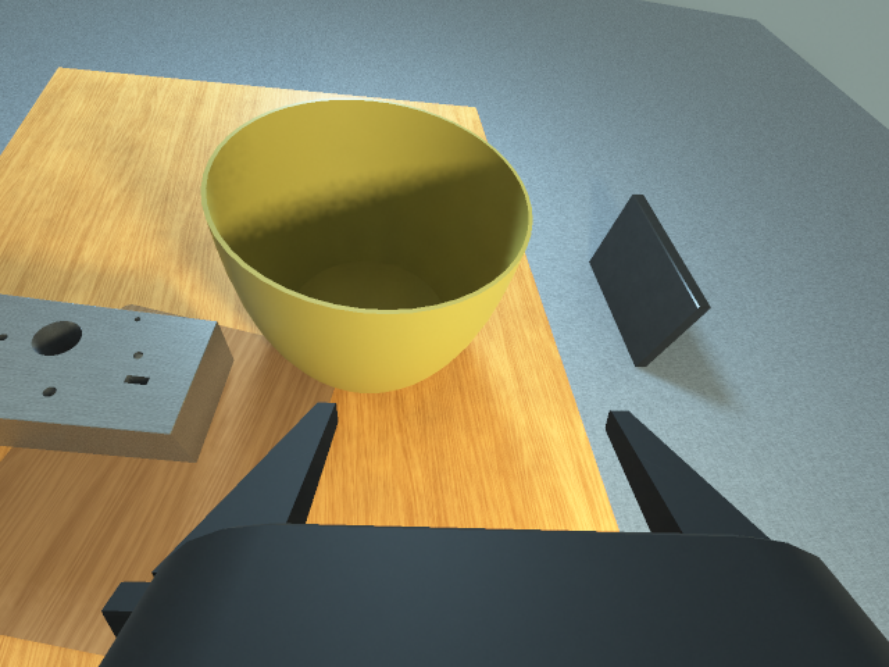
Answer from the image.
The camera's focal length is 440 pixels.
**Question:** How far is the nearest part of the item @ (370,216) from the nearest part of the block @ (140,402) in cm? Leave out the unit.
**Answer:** 2.7

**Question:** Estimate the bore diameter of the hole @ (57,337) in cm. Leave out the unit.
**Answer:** 3.2

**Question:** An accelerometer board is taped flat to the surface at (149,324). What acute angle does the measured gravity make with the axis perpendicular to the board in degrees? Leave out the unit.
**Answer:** 0

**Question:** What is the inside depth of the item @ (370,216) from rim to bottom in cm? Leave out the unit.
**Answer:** 17.2

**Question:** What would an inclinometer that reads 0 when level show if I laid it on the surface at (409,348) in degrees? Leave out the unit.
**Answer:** 87

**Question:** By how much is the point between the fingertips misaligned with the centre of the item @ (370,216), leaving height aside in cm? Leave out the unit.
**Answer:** 22.6

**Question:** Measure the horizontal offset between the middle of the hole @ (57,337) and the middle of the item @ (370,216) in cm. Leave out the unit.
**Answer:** 24.7

